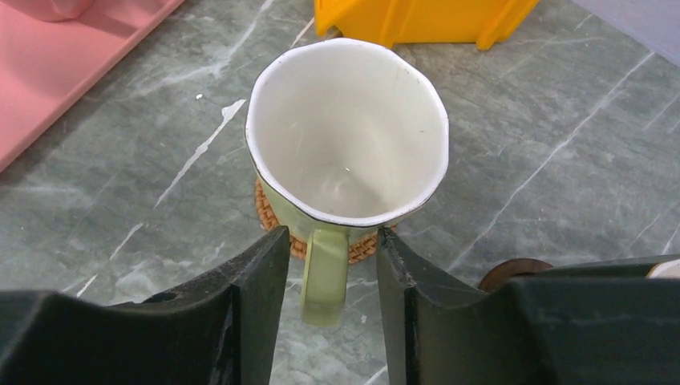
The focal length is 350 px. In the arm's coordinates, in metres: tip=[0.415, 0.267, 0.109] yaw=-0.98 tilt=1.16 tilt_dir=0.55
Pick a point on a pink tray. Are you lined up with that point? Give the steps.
Pink tray: pixel (58, 55)
Where the gripper would land if lowered straight down: (333, 234)
Error right in the image ≈ -0.198 m
Error up in the image ≈ 0.140 m
Image right, in the arm's axes = (cos(yaw), sin(yaw)) = (cos(-0.98), sin(-0.98)) = (0.557, -0.830)
Image up, in the arm's axes = (-sin(yaw), cos(yaw)) = (0.830, 0.557)
Move = error right · image right + error up · image up = -0.198 · (0.557, -0.830) + 0.140 · (0.830, 0.557) = (0.006, 0.242) m
Target = tip + move = (0.415, 0.267) + (0.006, 0.242) = (0.421, 0.509) m
Length of the move = √(0.006² + 0.242²) = 0.242 m
Lined up (within 0.02 m)? 0.242 ≥ 0.02, so no
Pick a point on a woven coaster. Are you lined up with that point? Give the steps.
Woven coaster: pixel (360, 253)
Where the gripper would land if lowered straight down: (333, 234)
Error right in the image ≈ 0.025 m
Error up in the image ≈ 0.003 m
Image right, in the arm's axes = (cos(yaw), sin(yaw)) = (cos(-0.98), sin(-0.98)) = (0.557, -0.830)
Image up, in the arm's axes = (-sin(yaw), cos(yaw)) = (0.830, 0.557)
Move = error right · image right + error up · image up = 0.025 · (0.557, -0.830) + 0.003 · (0.830, 0.557) = (0.016, -0.019) m
Target = tip + move = (0.415, 0.267) + (0.016, -0.019) = (0.431, 0.248) m
Length of the move = √(0.016² + (-0.019)²) = 0.025 m
Lined up (within 0.02 m)? 0.025 ≥ 0.02, so no
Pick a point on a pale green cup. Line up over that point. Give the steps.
Pale green cup: pixel (348, 119)
Where the gripper would land if lowered straight down: (333, 234)
Error right in the image ≈ 0.007 m
Error up in the image ≈ 0.061 m
Image right, in the arm's axes = (cos(yaw), sin(yaw)) = (cos(-0.98), sin(-0.98)) = (0.557, -0.830)
Image up, in the arm's axes = (-sin(yaw), cos(yaw)) = (0.830, 0.557)
Move = error right · image right + error up · image up = 0.007 · (0.557, -0.830) + 0.061 · (0.830, 0.557) = (0.055, 0.028) m
Target = tip + move = (0.415, 0.267) + (0.055, 0.028) = (0.470, 0.295) m
Length of the move = √(0.055² + 0.028²) = 0.062 m
Lined up already (within 0.02 m)? 0.062 ≥ 0.02, so no
